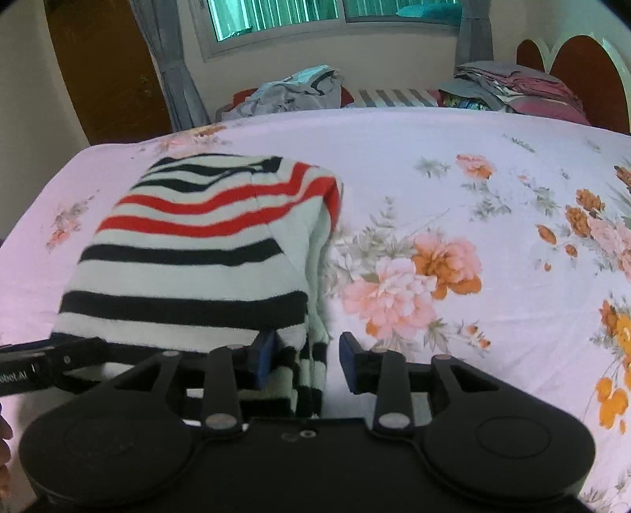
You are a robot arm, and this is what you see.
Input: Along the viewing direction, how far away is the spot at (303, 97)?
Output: 115.3 cm
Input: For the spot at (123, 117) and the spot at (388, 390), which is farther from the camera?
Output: The spot at (123, 117)
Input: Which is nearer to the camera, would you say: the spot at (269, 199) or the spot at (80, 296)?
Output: The spot at (80, 296)
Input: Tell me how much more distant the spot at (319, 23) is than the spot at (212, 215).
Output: 103.4 cm
